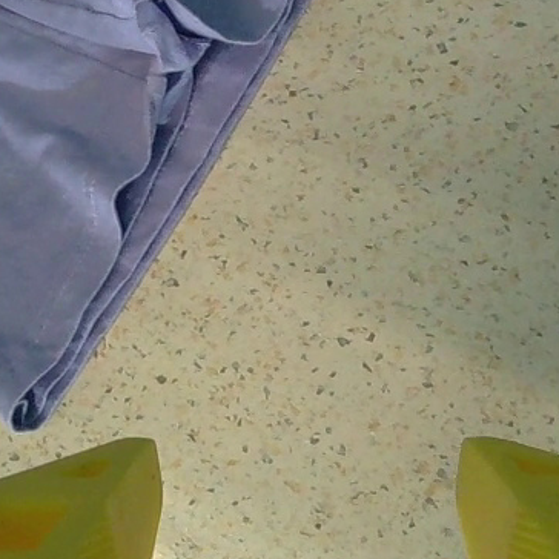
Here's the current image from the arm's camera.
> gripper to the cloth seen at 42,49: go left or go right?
Left
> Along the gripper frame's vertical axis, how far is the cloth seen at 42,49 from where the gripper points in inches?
Up by 1.2 inches
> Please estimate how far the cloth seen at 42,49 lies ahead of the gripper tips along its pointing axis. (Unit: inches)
8.5 inches
